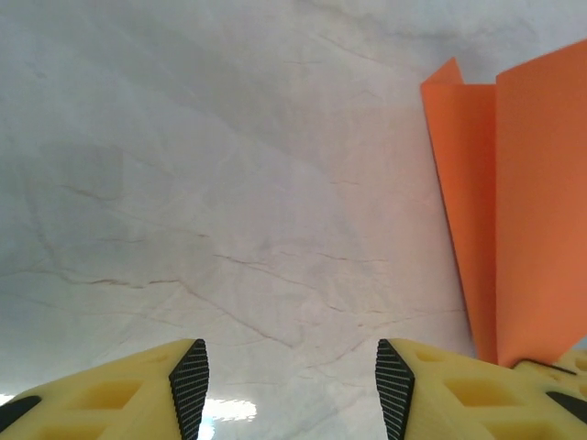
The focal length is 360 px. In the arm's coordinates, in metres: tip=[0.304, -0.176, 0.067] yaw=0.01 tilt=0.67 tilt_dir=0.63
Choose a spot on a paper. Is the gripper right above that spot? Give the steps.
Paper: pixel (519, 220)
Going straight down, the gripper lands at: (217, 305)
Gap right in the picture ≈ 0.124 m
Gap up in the picture ≈ 0.029 m
Picture right, in the arm's axes = (cos(yaw), sin(yaw)) = (cos(0.01), sin(0.01)) = (1.000, 0.010)
Picture up, in the arm's axes = (-sin(yaw), cos(yaw)) = (-0.010, 1.000)
Move = gap right · picture right + gap up · picture up = 0.124 · (1.000, 0.010) + 0.029 · (-0.010, 1.000) = (0.124, 0.030) m
Target = tip + move = (0.304, -0.176) + (0.124, 0.030) = (0.428, -0.146) m
Distance to move = √(0.124² + 0.030²) = 0.128 m
Lined up (within 0.02 m)? 0.128 ≥ 0.02, so no
